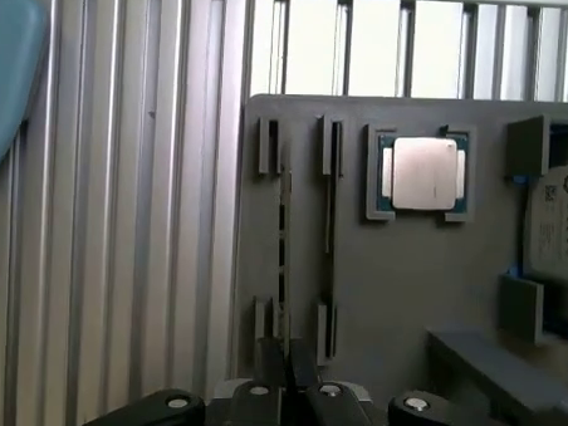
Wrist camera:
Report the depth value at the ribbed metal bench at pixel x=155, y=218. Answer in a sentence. Looking through the camera, the ribbed metal bench at pixel x=155, y=218 is about 306 mm away.
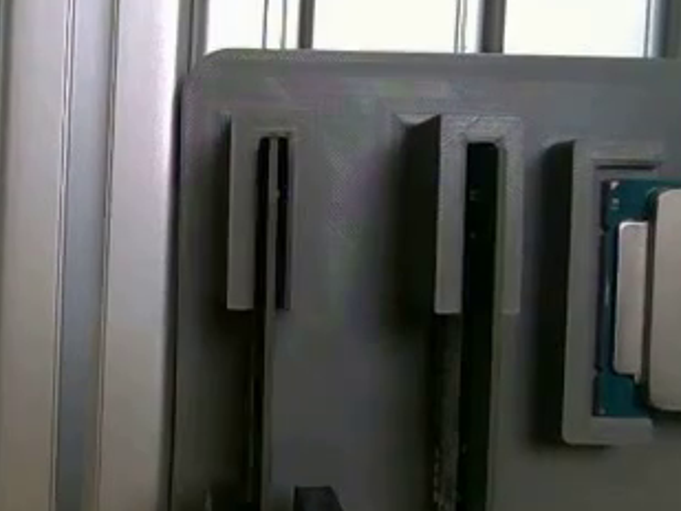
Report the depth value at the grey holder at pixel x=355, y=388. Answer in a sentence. Looking through the camera, the grey holder at pixel x=355, y=388 is about 178 mm away.
